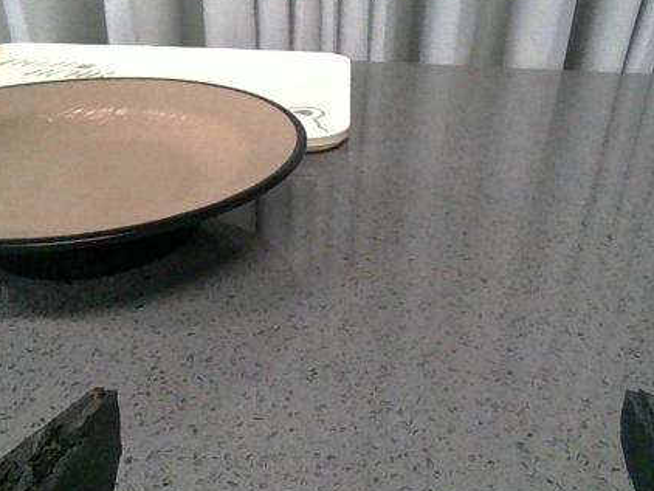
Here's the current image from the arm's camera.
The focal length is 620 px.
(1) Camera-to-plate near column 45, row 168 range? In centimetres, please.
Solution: about 32.1 centimeters
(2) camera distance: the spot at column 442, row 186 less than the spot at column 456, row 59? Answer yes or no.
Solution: yes
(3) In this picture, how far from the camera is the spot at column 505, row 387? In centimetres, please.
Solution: about 21.8 centimeters
